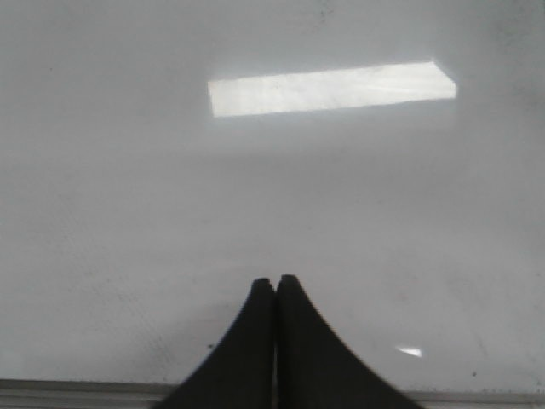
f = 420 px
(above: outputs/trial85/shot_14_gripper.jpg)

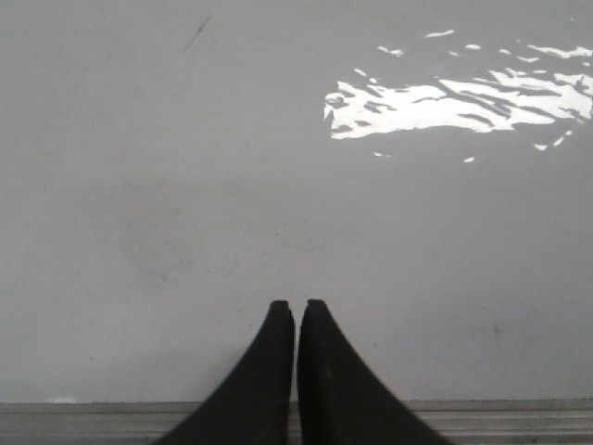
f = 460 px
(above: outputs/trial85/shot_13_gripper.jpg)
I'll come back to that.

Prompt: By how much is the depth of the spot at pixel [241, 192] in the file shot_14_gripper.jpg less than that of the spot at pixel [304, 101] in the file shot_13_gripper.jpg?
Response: 2.7 cm

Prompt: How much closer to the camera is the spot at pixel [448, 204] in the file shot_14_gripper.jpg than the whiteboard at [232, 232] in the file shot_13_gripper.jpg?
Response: 2.9 cm

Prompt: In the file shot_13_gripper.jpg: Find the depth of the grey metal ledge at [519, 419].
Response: ~15.4 cm

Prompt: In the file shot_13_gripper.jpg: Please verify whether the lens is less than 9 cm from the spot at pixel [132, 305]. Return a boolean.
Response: false

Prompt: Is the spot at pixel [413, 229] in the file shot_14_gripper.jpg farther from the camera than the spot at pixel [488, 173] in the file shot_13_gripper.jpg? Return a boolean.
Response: false

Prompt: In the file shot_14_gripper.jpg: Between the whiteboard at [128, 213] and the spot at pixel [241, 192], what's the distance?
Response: ~4.3 cm

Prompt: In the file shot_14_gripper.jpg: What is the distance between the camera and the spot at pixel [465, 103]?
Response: ~15.1 cm

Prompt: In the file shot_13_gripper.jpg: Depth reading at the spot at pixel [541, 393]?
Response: ~15.6 cm

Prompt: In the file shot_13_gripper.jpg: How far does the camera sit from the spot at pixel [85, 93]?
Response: ~18.6 cm

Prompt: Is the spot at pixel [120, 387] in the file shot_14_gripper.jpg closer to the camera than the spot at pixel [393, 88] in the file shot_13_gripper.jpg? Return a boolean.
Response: true

